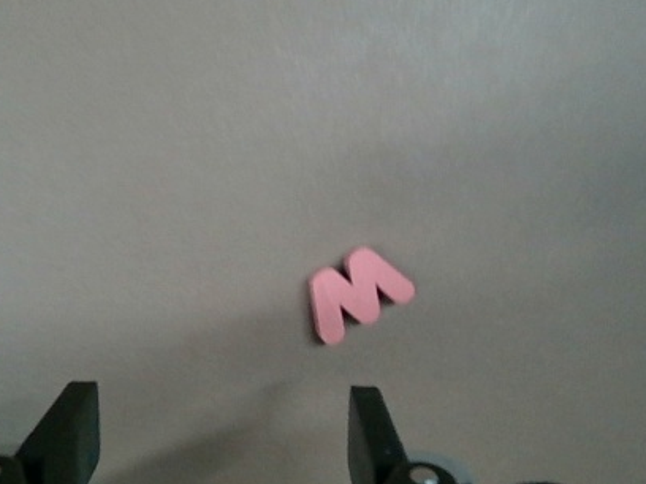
<question>Determine whether the surface at 643,231 or the surface at 19,404 is closer to the camera. Answer in a sentence.</question>
<answer>Between the surface at 19,404 and the surface at 643,231, the nearer to the camera turns out to be the surface at 19,404.</answer>
<question>Determine whether the surface at 106,219 or the surface at 630,321 is closer to the camera. Answer in a sentence.</question>
<answer>Between the surface at 630,321 and the surface at 106,219, the nearer to the camera turns out to be the surface at 106,219.</answer>
<question>How far does the camera sit from the surface at 407,155? Measure in centimetres. Answer in a sentence.</question>
<answer>The camera is separated from the surface at 407,155 by 21.9 cm.</answer>
<question>I'd like the distance from the camera to the surface at 434,111. Measure in centimetres. Answer in a sentence.</question>
<answer>The camera sees the surface at 434,111 at a depth of 21.9 cm.</answer>
<question>Can you tell how far the surface at 591,347 is from the camera? Measure in centimetres. Answer in a sentence.</question>
<answer>The camera sees the surface at 591,347 at a depth of 23.8 cm.</answer>
